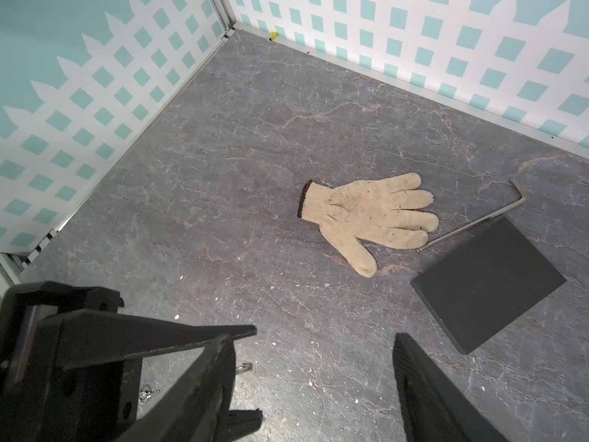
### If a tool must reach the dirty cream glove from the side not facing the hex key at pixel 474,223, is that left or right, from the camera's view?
left

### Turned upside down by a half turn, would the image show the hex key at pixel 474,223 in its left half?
yes

